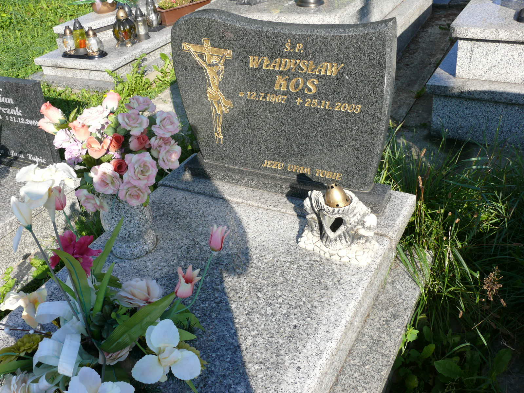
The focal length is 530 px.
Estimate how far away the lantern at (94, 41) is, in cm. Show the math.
Edge pixels: (90, 27), (97, 55)
True size: about 21.7 cm
Size in the image = sqrt((97 - 90)^2 + (55 - 27)^2) = 29 px
Distance = focal length * true size / size in the image = 530 * 21.7 / 29 = 396.6 cm
